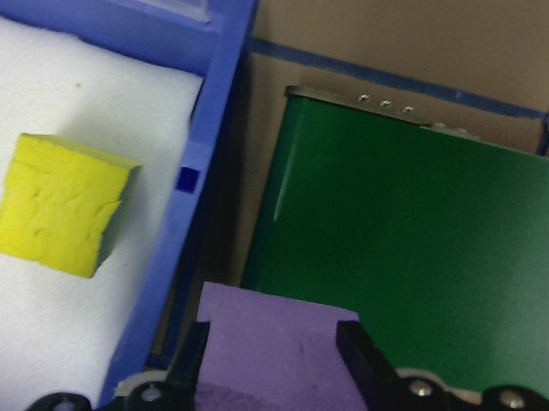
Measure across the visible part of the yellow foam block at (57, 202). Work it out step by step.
True span: about 5.3 cm
Edge pixels: (5, 184), (108, 221)
Span in the image = sqrt((108 - 5)^2 + (221 - 184)^2) = 109 px
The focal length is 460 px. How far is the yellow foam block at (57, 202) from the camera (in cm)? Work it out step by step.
Depth = focal length * true span / span in the image = 460 * 5.3 / 109 = 22.4 cm
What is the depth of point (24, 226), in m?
0.226
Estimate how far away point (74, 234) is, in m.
0.229
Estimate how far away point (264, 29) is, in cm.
31.9
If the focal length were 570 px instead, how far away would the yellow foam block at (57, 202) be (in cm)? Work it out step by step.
Depth = focal length * true span / span in the image = 570 * 5.3 / 109 = 27.7 cm
